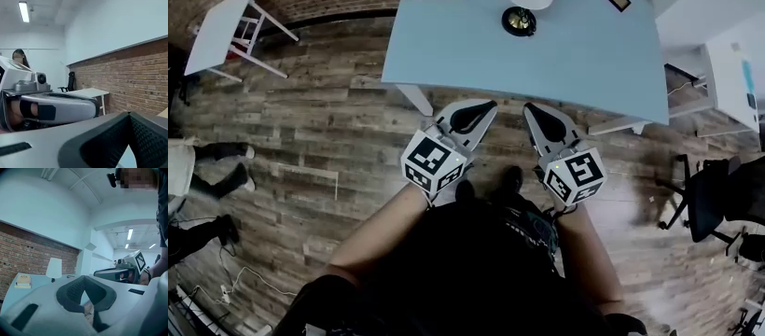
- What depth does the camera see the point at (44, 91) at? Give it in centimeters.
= 21.9
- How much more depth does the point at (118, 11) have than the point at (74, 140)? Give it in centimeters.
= 116.5
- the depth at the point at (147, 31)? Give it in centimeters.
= 87.6
